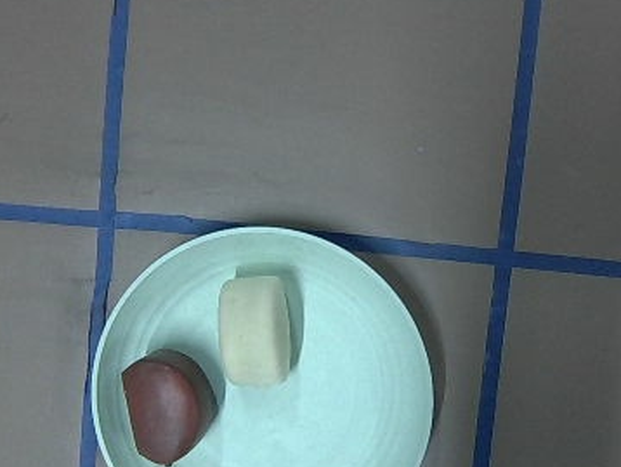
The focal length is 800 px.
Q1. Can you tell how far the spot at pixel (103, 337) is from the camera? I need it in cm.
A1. 47.8 cm

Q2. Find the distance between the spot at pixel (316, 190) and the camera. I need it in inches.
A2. 19.1 in

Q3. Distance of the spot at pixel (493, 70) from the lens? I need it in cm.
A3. 46.6 cm

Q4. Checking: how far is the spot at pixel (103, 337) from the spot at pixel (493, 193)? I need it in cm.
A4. 24.4 cm

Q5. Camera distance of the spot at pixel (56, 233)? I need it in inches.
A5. 19.9 in

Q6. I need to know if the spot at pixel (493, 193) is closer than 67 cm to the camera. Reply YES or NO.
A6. YES

